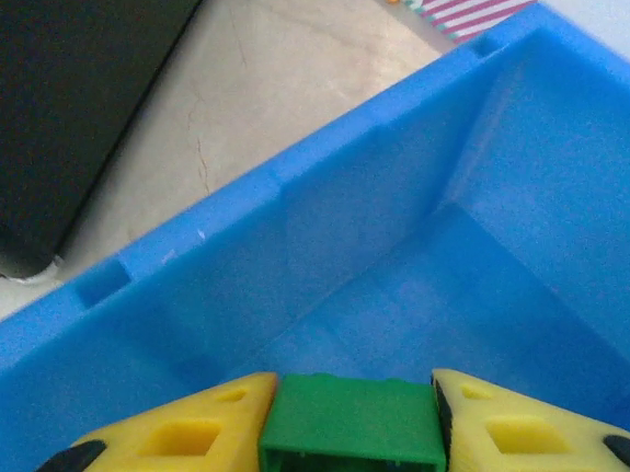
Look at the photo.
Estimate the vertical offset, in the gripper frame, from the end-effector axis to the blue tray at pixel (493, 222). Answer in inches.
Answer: 0.8 inches down
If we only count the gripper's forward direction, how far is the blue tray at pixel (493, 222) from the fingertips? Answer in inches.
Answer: About 5.3 inches
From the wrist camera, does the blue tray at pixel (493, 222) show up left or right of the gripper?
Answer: Right
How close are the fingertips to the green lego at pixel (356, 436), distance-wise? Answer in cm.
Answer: About 2.0 centimetres
